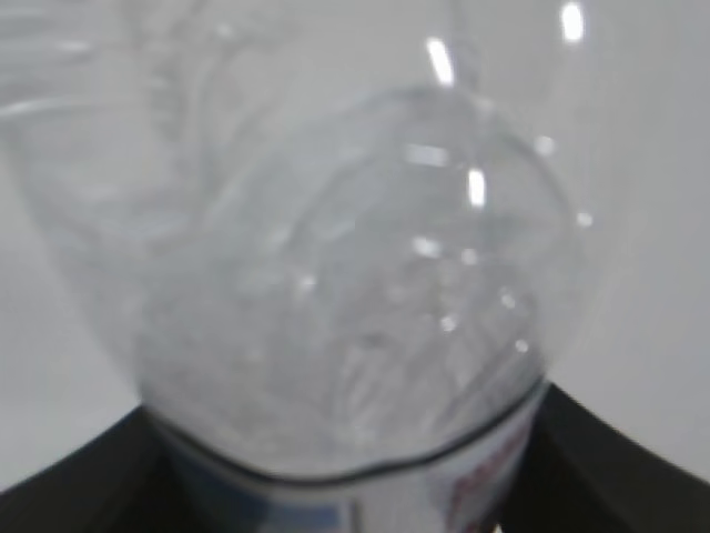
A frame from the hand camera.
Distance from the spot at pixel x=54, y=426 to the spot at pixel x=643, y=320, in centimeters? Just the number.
29.0
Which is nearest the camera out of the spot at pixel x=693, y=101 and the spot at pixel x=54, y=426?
spot at pixel x=54, y=426
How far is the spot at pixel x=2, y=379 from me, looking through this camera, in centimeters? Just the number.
25.3
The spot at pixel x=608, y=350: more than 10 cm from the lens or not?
Yes.
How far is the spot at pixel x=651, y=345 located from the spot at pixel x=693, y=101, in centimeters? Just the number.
13.2
